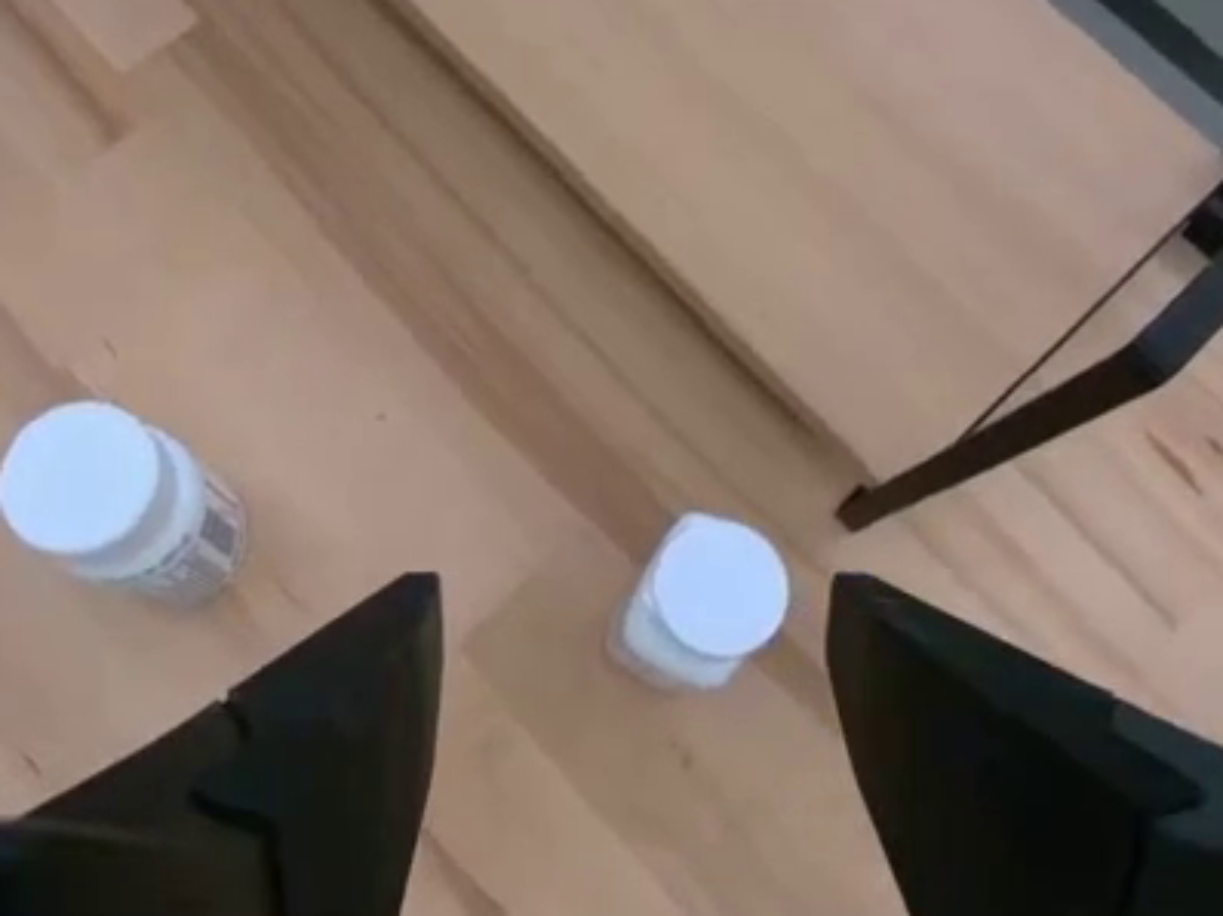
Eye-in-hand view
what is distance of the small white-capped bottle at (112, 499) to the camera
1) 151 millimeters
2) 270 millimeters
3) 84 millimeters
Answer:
2
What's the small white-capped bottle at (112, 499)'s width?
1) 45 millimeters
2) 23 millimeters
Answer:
1
